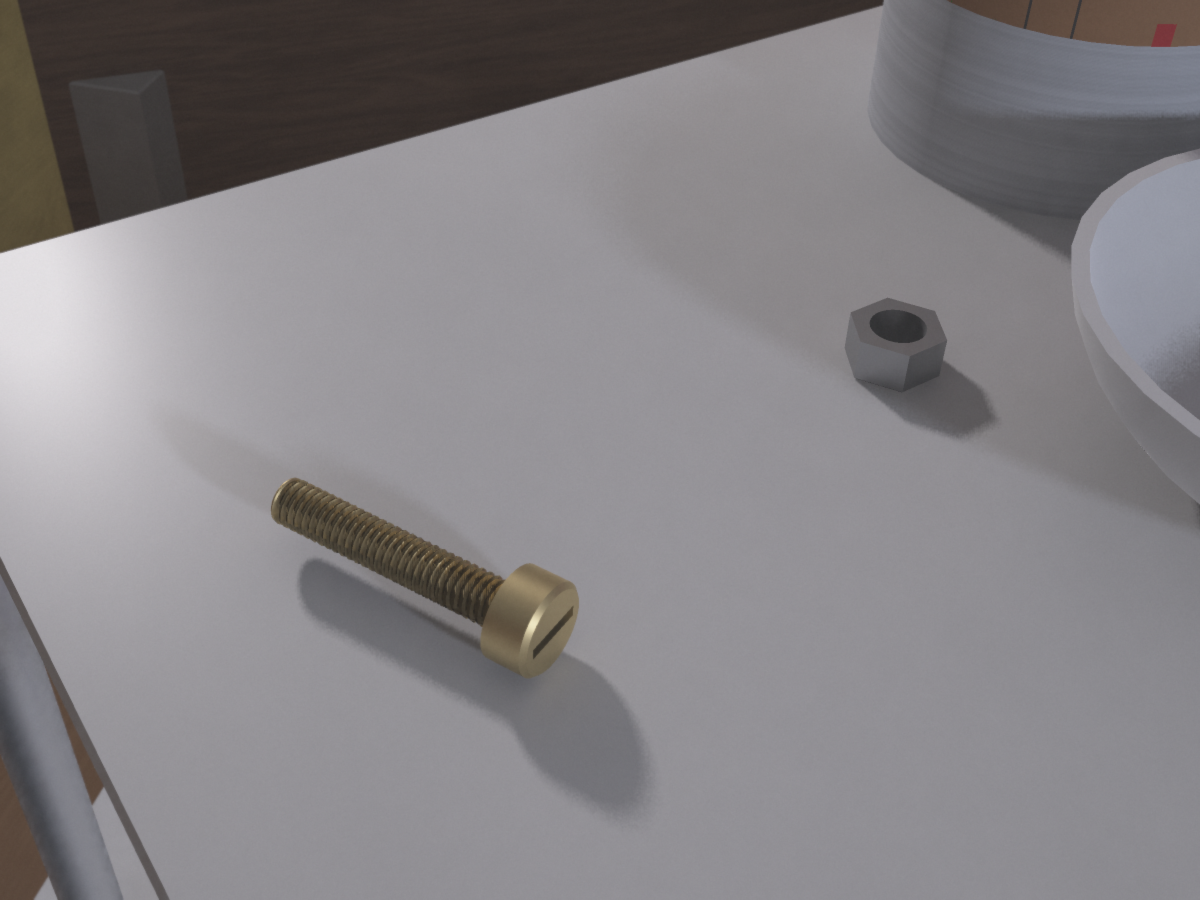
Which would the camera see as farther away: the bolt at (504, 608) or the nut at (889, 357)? nut
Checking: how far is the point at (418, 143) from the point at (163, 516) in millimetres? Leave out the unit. 129
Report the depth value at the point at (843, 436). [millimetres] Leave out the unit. 254
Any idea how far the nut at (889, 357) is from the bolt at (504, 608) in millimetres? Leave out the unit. 96
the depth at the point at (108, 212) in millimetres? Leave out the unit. 2668
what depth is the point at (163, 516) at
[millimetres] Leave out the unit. 234
